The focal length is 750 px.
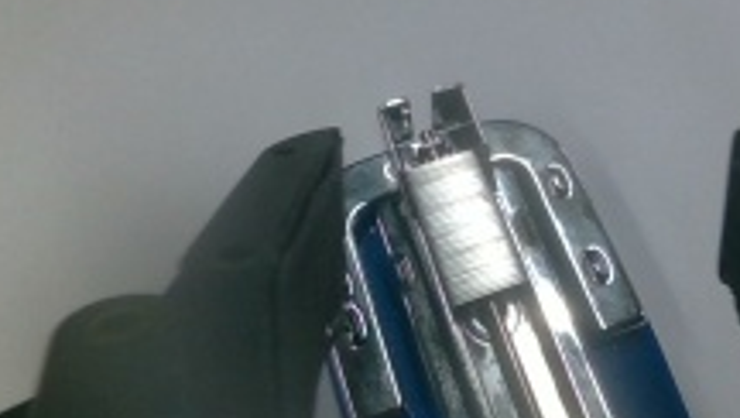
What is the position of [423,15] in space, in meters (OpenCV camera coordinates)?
(0.013, -0.046, 0.175)

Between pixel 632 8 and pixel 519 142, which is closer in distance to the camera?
pixel 519 142

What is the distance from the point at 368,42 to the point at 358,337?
7.4 centimetres

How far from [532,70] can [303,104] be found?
2.07 inches

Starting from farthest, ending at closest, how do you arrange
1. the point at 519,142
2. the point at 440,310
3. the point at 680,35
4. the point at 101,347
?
the point at 680,35
the point at 519,142
the point at 440,310
the point at 101,347

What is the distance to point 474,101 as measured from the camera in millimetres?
164

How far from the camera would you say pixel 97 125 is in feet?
0.57

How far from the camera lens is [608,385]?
12.4 centimetres

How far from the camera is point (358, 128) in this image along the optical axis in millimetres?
165

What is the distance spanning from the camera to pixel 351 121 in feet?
0.54

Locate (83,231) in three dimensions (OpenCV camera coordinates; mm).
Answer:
(-58, 4, 164)

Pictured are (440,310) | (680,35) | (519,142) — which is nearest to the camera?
(440,310)

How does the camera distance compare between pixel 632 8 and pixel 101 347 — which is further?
pixel 632 8

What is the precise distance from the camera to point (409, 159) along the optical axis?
0.12 m

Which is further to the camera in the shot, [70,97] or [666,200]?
[70,97]

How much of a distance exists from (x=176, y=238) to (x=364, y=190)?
44mm

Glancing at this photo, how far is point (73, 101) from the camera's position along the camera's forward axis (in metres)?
0.18

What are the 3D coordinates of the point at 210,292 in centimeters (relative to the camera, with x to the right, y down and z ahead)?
(-1.4, 0.7, 7.2)

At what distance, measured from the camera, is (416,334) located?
0.12 metres

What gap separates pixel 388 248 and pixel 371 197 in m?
0.01

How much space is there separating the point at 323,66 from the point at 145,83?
0.134 ft

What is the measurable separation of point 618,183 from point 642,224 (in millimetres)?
10

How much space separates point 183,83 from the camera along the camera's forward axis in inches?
6.89
